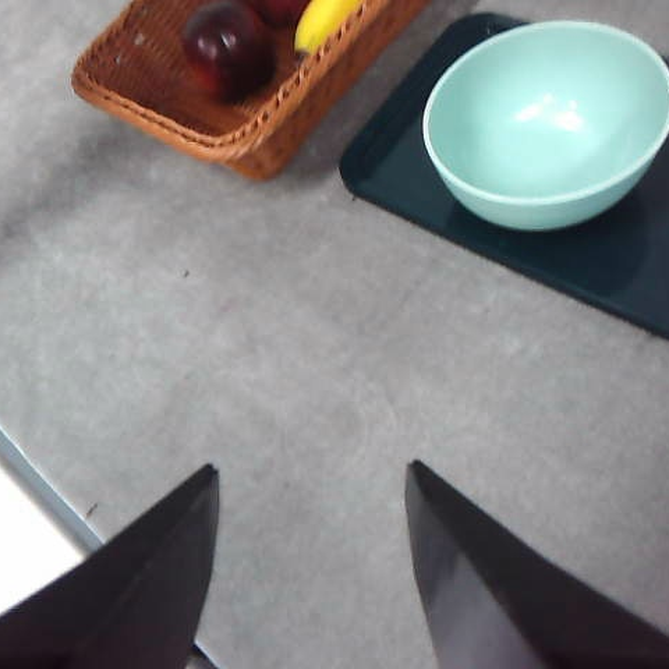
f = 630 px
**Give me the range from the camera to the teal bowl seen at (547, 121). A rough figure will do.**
38 centimetres.

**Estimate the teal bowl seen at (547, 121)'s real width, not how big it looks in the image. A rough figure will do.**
12 centimetres.

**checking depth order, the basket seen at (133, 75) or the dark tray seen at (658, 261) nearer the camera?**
The dark tray.

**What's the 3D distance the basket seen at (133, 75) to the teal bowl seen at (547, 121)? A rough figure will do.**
31 centimetres.

